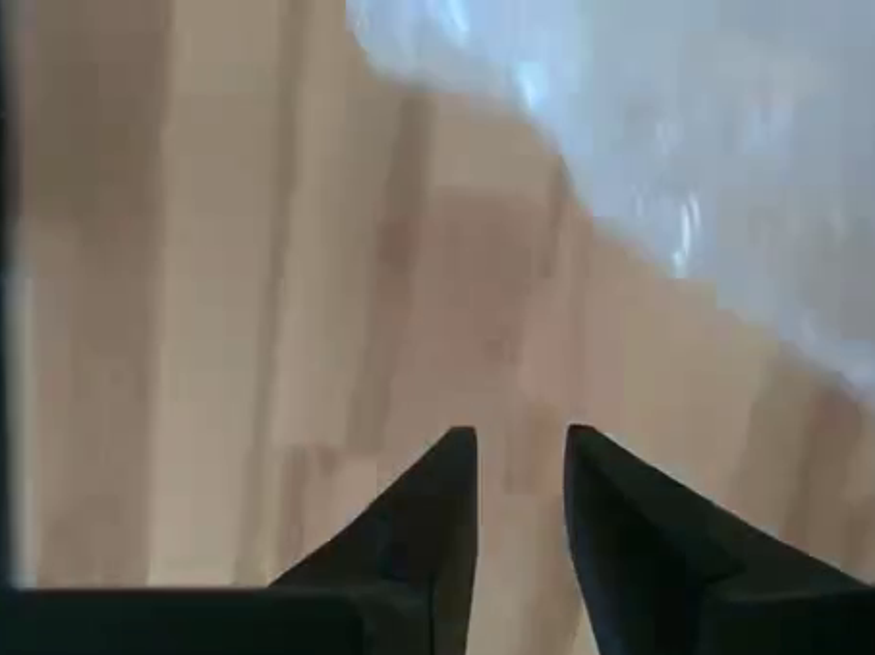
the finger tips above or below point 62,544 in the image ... above
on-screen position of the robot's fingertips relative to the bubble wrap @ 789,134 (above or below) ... below
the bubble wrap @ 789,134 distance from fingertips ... 17 cm
